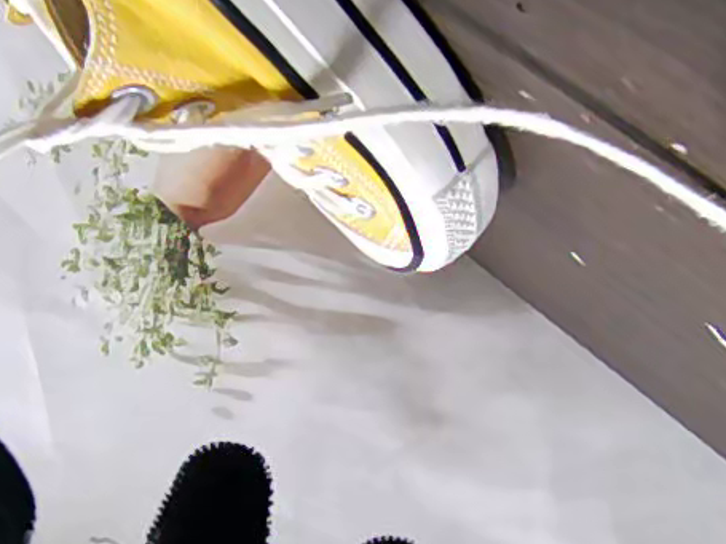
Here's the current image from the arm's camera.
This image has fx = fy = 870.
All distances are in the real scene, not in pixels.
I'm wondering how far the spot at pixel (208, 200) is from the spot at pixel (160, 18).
~46 cm
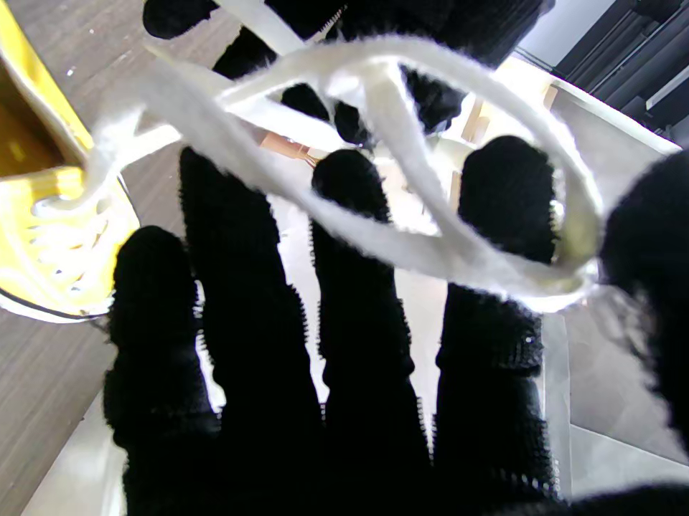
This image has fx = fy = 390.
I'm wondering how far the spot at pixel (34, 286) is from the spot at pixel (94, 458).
~32 cm
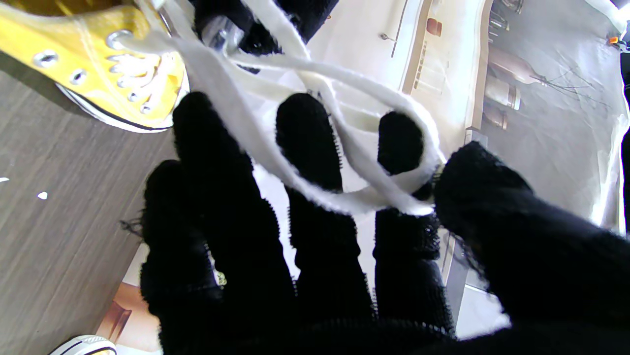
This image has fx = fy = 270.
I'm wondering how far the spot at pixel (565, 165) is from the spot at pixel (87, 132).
~90 cm
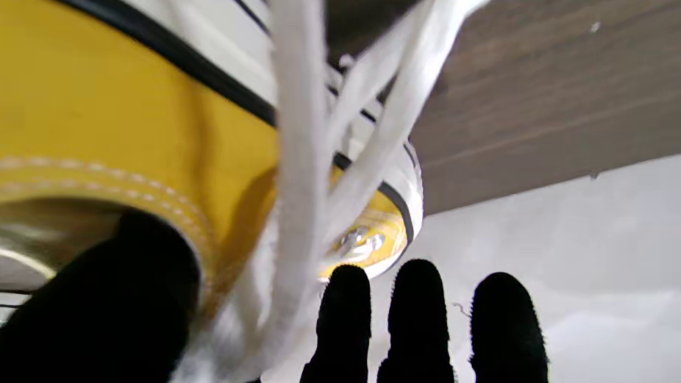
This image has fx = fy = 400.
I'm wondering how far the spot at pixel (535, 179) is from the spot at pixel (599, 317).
~10 cm
